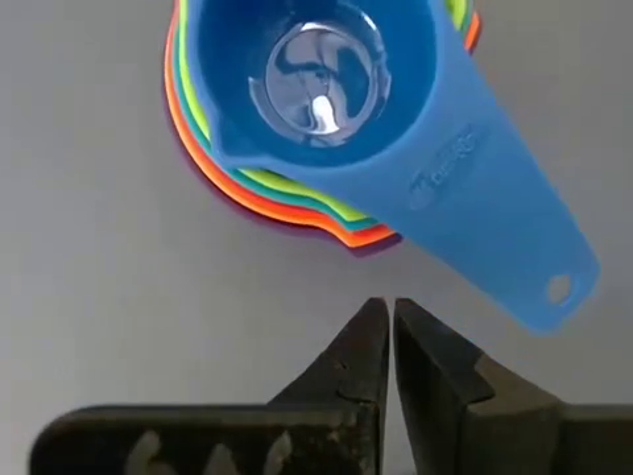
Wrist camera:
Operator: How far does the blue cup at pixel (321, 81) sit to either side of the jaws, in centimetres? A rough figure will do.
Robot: Roughly 2 centimetres to the left for the blue cup at pixel (321, 81).
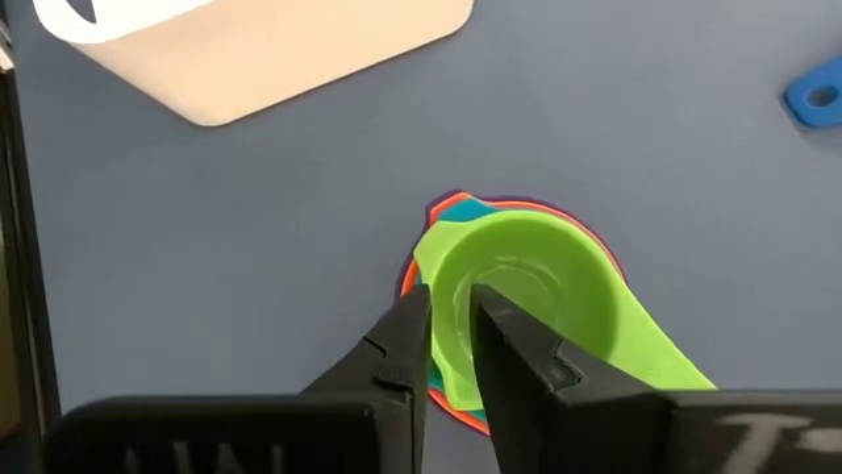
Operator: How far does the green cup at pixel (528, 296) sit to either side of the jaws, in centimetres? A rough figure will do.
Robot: Roughly 3 centimetres to the right for the green cup at pixel (528, 296).
